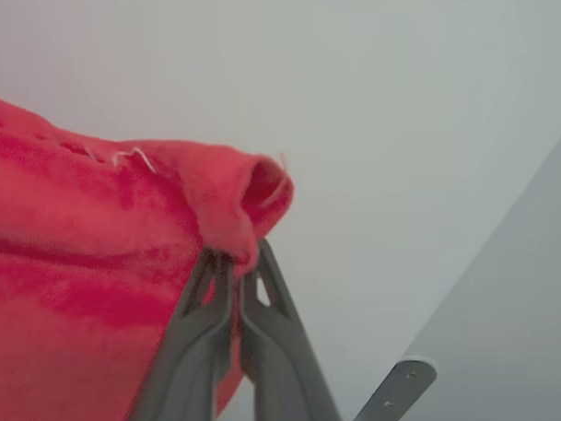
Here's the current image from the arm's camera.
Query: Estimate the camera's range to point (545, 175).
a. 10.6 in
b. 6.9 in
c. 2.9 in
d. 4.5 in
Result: a.
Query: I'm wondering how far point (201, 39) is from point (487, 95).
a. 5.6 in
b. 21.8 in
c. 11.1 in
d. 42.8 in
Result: a.
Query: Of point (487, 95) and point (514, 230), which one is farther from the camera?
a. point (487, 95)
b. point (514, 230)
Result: b.
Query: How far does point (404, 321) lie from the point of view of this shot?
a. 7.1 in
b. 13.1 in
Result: b.
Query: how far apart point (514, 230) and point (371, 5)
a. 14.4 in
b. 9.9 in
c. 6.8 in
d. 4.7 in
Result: c.
